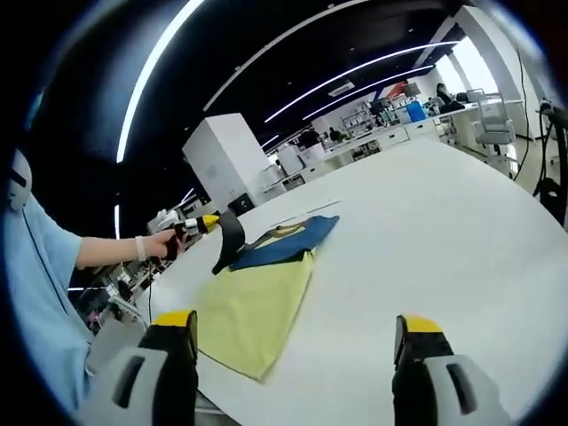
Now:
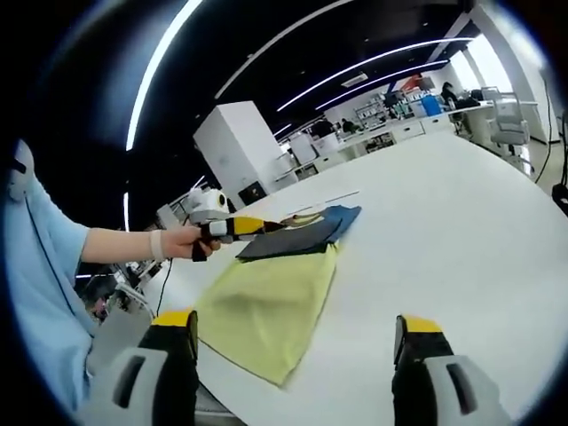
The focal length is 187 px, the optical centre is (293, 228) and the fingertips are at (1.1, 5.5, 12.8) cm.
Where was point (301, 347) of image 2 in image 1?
[278, 346]
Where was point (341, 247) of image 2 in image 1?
[317, 254]
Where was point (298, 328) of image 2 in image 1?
[276, 329]
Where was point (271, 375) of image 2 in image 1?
[250, 371]
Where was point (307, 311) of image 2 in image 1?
[284, 313]
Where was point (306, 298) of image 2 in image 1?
[283, 302]
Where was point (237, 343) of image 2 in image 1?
[221, 344]
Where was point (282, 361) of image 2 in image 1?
[260, 358]
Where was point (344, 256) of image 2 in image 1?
[321, 263]
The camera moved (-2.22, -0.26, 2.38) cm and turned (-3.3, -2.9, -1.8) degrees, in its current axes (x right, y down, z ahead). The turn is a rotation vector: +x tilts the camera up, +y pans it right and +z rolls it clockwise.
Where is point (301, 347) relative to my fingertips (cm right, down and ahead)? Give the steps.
Same point in image 1: (278, 346)
Lens distortion: too large to triangulate
Estimated depth ≈ 18.0 cm
Right of the camera ≈ 0.8 cm
Down from the camera ≈ 13.4 cm
Offset = (right, down, depth) - fingertips = (0.8, 13.4, 18.0) - (1.1, 5.5, 12.8) = (-0.3, 7.9, 5.2) cm
Would closing now pinch that exact spot? no
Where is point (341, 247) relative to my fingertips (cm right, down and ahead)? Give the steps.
Same point in image 1: (317, 254)
Lens distortion: small
Corrected for the turn = (317, 254) rotated by (3.3, 2.9, 1.8) degrees = (326, 244)
Shift in x = 326 - 341 = -15 px
Pixels from centre = 326 - 293 = 33 px
Depth = (focal length * move right - pixels from centre * move ahead) / shift = (187 * (-2.22) - 33 * 2.38) / (-15) = (-415.14 - 78.54) / (-15) = -493.68 / (-15) = 32.9 cm
Right of the camera = (x - centre x) * depth / focal length = (341 - 293) * 32.9 / 187 = 8.4 cm
Down from the camera = (y - centre y) * depth / focal length = (247 - 228) * 32.9 / 187 = 3.3 cm
Offset = (right, down, depth) - fingertips = (8.4, 3.3, 32.9) - (1.1, 5.5, 12.8) = (7.3, -2.2, 20.1) cm
Would closing now pinch that exact spot? no
